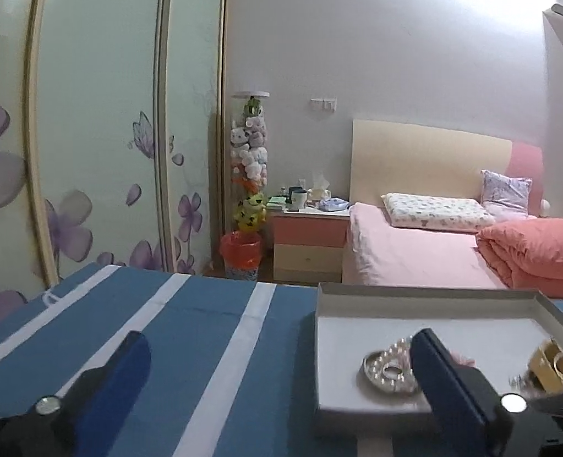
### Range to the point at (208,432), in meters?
approx. 0.220 meters

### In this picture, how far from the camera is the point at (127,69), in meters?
approx. 1.116 meters

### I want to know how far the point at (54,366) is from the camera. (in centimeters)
approx. 26.4 centimeters

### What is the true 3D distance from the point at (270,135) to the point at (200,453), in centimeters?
approx. 216.7 centimeters

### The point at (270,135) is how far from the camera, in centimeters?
approx. 221.9 centimeters

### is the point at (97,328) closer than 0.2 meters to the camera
no

